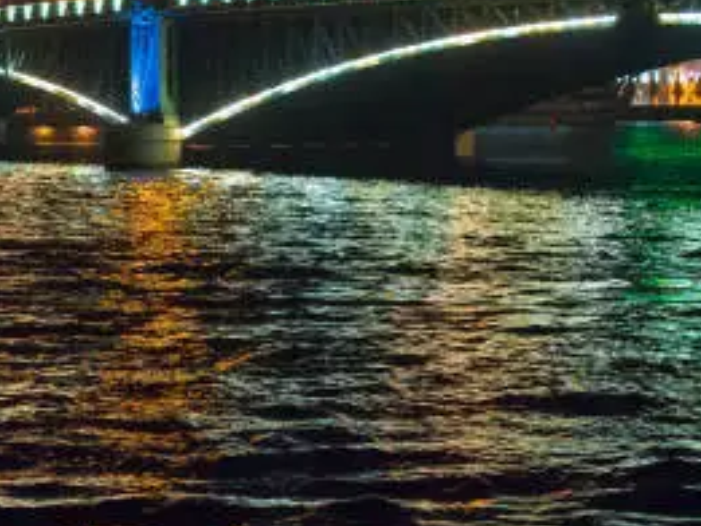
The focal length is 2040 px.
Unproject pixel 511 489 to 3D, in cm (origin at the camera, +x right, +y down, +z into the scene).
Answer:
(106, 151, 1371)

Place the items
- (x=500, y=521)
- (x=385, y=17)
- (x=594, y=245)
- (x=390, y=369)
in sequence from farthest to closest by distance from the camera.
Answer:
(x=385, y=17)
(x=594, y=245)
(x=390, y=369)
(x=500, y=521)

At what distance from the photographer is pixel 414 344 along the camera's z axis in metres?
22.5

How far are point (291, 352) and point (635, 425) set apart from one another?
5967 millimetres

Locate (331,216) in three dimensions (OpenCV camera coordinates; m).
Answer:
(-0.47, -1.16, 50.39)

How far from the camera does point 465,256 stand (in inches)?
1437

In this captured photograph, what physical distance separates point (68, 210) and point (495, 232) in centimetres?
1370

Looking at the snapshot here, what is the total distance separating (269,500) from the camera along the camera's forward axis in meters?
13.4

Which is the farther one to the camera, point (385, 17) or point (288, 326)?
point (385, 17)

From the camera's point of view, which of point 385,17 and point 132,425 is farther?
point 385,17

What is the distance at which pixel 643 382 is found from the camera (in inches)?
767

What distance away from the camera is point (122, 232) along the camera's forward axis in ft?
143

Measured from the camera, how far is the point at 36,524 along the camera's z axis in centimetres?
1244

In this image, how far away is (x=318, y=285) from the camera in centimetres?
3047

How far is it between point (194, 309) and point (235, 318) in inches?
49.0

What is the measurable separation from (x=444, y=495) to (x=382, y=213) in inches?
1502

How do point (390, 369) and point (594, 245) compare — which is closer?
point (390, 369)

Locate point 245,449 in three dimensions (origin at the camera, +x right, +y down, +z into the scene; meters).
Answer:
(-0.79, 1.41, 15.40)

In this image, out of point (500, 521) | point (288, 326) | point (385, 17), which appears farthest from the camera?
point (385, 17)

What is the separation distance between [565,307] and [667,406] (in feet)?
30.4

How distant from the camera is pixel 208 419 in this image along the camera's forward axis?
16.9 metres

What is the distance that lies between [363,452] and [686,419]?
127 inches

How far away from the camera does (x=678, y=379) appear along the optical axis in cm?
1975
